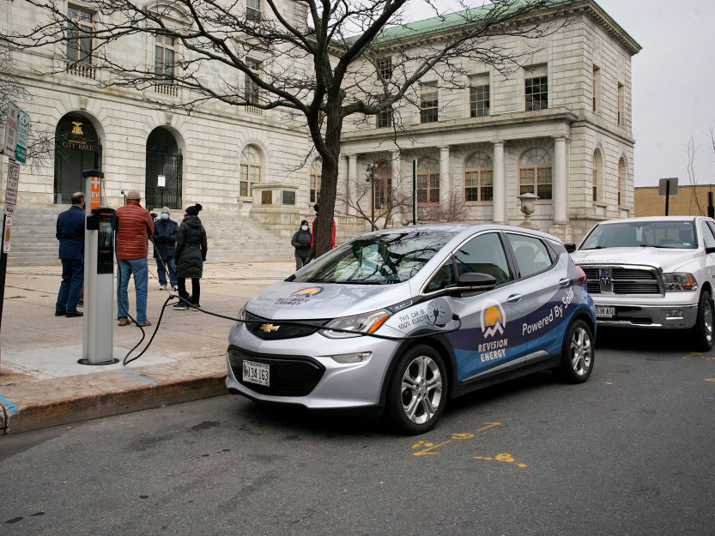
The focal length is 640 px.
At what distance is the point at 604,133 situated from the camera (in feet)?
153

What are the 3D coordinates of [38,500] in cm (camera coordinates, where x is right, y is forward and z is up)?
(-186, 368, -136)

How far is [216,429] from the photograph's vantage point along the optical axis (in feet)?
16.9

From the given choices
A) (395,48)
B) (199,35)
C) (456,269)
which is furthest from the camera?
(395,48)

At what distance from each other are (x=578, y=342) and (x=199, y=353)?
14.2ft

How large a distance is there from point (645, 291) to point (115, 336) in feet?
24.1

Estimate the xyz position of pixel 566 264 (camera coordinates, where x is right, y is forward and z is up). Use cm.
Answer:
(232, 718, 4)

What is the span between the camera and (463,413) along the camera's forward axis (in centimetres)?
570

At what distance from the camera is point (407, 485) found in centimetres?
394

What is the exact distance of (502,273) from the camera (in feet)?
20.3

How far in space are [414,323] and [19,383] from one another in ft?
12.0

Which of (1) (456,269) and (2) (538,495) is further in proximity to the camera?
(1) (456,269)

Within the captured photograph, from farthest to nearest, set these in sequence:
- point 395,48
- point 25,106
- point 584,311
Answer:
point 25,106, point 395,48, point 584,311

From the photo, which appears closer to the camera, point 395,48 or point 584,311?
point 584,311

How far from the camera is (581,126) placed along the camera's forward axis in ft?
143

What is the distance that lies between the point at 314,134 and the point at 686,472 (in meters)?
6.72

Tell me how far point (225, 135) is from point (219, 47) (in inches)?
1093

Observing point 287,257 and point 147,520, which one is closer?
point 147,520

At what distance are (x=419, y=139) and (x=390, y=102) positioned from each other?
40.3 metres

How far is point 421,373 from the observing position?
507cm

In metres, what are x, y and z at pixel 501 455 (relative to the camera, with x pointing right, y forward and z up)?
(1.02, 4.54, -1.33)

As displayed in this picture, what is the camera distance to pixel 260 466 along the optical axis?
426cm

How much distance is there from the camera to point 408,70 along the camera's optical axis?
38.4m
